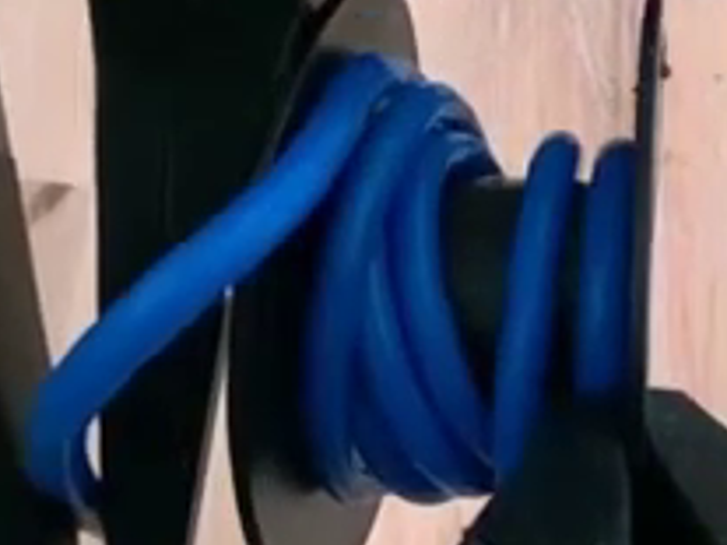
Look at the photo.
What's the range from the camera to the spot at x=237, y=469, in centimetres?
About 11.3cm.
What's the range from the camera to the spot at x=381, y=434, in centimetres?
About 11.3cm.
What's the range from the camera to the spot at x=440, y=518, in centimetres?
About 32.0cm.
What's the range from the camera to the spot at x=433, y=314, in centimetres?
About 11.0cm.
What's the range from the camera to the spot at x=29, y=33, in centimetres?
About 35.1cm.
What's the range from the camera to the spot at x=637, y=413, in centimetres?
About 9.3cm.
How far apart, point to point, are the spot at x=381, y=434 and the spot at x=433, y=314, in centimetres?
About 1.3cm.
